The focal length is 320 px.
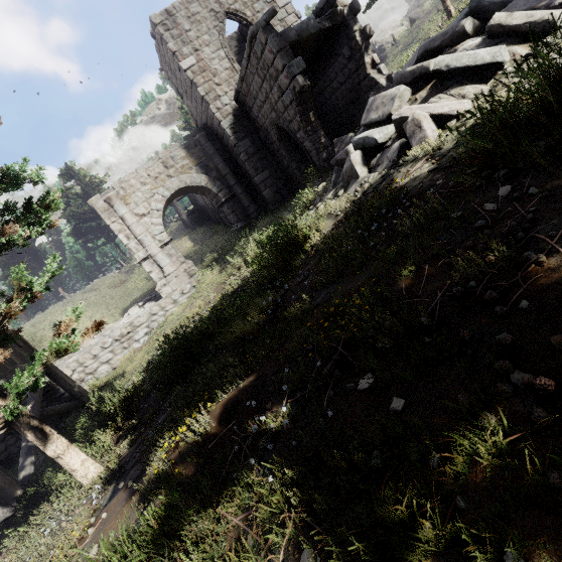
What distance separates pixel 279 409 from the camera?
2.77 meters

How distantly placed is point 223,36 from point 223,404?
16.3 metres

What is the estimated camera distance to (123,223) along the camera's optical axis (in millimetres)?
16063

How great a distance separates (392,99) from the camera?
6818mm

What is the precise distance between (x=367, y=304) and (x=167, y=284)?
50.5 ft

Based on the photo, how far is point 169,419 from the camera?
4633 mm

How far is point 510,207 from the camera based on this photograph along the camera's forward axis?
99.2 inches

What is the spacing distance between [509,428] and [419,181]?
3.53m

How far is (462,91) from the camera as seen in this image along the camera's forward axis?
544cm

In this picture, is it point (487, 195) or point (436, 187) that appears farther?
point (436, 187)

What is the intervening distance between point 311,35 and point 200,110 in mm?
8112

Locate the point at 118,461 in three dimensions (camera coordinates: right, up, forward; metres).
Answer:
(-2.83, -3.13, 5.58)

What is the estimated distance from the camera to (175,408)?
4799 mm

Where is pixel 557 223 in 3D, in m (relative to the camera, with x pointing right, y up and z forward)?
(1.81, 0.39, 2.19)

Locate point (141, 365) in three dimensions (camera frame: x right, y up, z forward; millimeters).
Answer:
(-5238, -3121, 11944)

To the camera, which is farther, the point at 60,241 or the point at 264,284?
the point at 60,241

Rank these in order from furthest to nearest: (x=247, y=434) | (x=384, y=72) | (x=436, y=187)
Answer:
(x=384, y=72), (x=436, y=187), (x=247, y=434)

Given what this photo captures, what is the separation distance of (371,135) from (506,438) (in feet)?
21.2

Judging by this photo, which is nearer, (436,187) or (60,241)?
(436,187)

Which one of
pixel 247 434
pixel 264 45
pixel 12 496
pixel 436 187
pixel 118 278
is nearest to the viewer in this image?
pixel 247 434

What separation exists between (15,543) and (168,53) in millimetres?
17472

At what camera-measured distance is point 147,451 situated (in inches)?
173

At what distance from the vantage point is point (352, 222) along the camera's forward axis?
487 centimetres
